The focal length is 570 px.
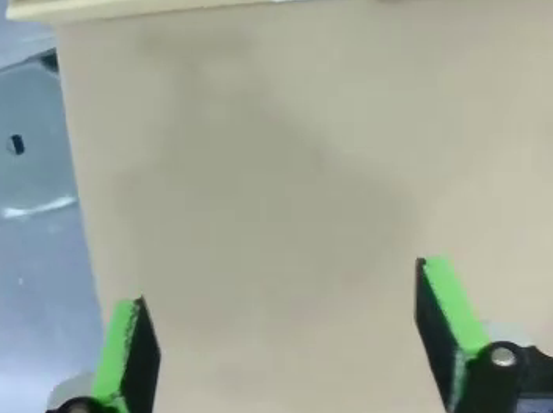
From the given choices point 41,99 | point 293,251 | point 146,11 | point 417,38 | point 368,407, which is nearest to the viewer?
point 146,11

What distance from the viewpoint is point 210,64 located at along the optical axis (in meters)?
0.393

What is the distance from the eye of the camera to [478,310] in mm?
453

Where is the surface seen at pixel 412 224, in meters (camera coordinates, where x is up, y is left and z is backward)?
(-0.015, -0.105, -0.430)

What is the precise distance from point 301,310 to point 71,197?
0.633m

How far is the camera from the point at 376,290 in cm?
44.4

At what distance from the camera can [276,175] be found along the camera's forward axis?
0.417 metres

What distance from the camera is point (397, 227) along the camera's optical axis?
0.430 meters

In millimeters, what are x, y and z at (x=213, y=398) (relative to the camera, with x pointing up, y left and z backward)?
(-166, 50, -470)

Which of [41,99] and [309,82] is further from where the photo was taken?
[41,99]

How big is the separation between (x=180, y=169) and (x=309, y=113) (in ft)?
0.337

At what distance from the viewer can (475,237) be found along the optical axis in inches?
17.10

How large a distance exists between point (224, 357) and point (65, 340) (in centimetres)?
116.1

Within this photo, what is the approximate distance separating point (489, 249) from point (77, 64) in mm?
350

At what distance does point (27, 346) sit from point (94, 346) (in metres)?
0.208

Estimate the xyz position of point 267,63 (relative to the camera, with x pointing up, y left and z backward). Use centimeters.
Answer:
(10.1, 0.5, -39.4)

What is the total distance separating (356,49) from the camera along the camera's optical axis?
0.393 meters

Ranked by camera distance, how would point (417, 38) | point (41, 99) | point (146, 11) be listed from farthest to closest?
point (41, 99), point (417, 38), point (146, 11)

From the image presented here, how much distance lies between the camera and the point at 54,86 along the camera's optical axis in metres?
0.892

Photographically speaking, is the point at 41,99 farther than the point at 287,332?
Yes

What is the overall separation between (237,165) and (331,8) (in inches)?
5.20

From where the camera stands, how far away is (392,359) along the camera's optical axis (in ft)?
1.517
